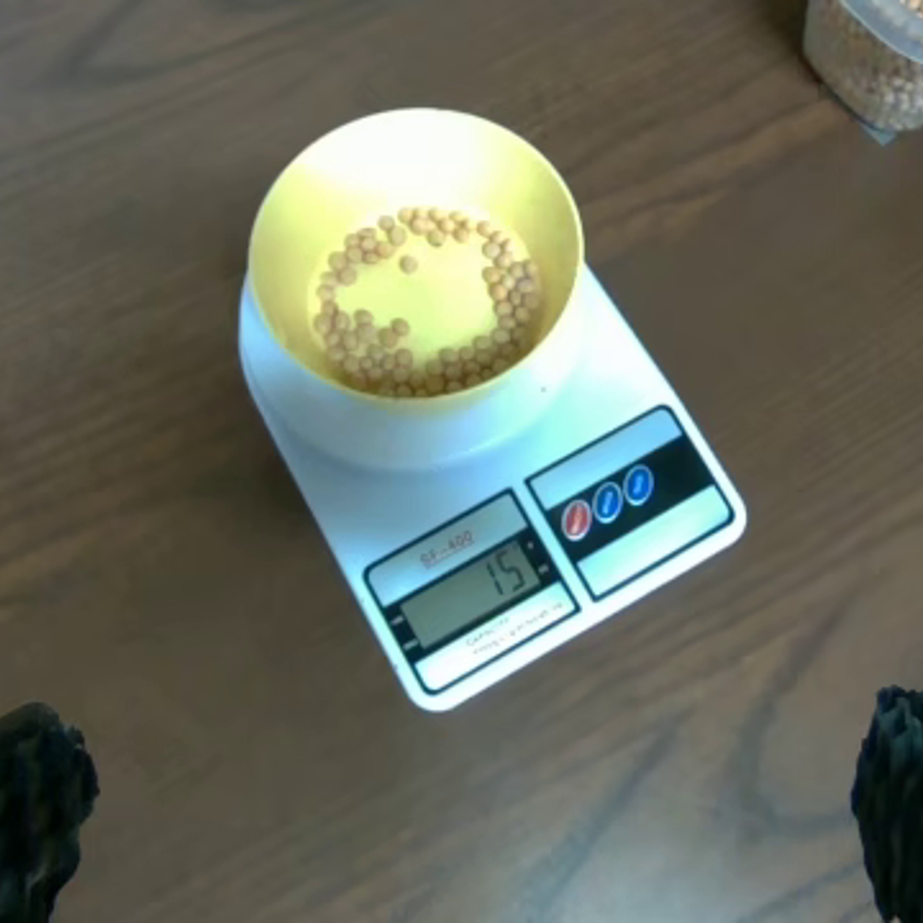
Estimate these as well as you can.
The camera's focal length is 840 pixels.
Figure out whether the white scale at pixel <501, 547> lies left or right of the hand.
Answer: Right, as far as I can tell.
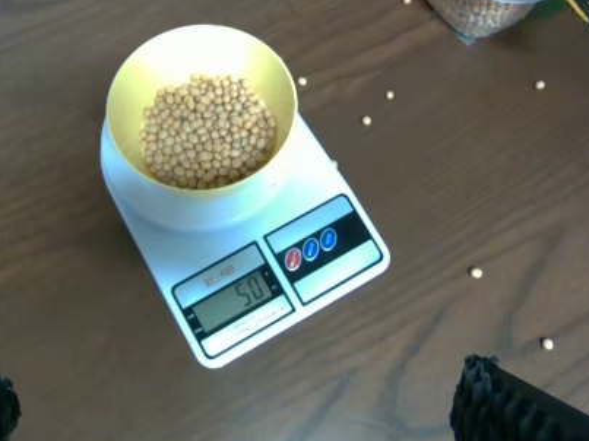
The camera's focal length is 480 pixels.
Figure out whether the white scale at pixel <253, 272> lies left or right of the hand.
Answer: Right, as far as I can tell.
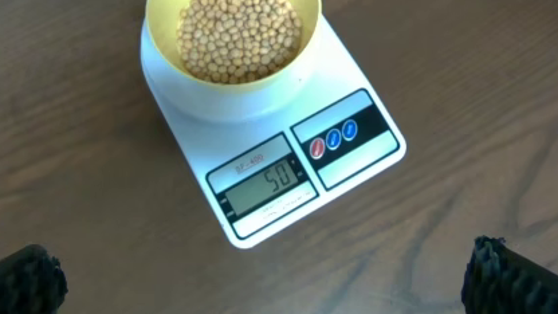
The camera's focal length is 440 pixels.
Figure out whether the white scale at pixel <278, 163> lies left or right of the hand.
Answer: Right, as far as I can tell.
